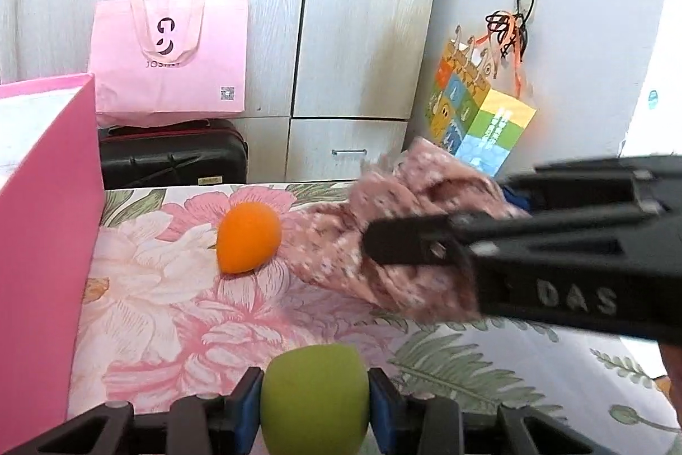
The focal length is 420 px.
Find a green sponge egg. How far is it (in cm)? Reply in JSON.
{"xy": [314, 395], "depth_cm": 12.9}
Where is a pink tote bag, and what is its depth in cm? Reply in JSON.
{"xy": [165, 56], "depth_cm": 68.0}
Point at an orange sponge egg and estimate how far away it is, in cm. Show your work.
Pixel: (249, 233)
Opposite edges: (248, 202), (248, 271)
Apparent size = 271 − 202 = 69 px
Actual size ≈ 4.4 cm
Distance = focal length × actual size ÷ apparent size = 420 × 4.4 ÷ 69 = 26.8 cm
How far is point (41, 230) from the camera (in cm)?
15.4
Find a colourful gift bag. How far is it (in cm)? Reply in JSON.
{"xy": [475, 120], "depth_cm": 65.6}
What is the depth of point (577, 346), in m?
0.252
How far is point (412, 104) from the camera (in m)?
1.060
